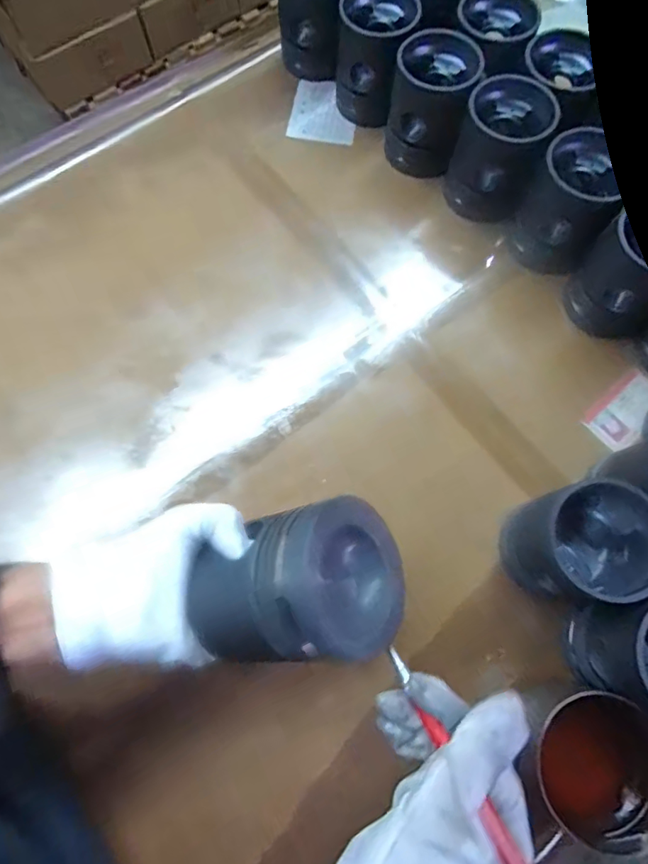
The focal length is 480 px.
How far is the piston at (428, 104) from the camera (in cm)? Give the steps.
Edge pixels: (454, 30), (399, 171)
Real span ~ 17.6 cm
Apparent span = sqrt((454 - 399)**2 + (171 - 30)**2) = 151 px
Depth = focal length * real span / apparent span = 480 * 17.6 / 151 = 55.9 cm
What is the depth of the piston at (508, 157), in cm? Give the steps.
Edge pixels: (531, 79), (461, 217)
Real span ~ 17.1 cm
Apparent span = sqrt((531 - 461)**2 + (217 - 79)**2) = 155 px
Depth = focal length * real span / apparent span = 480 * 17.1 / 155 = 53.0 cm
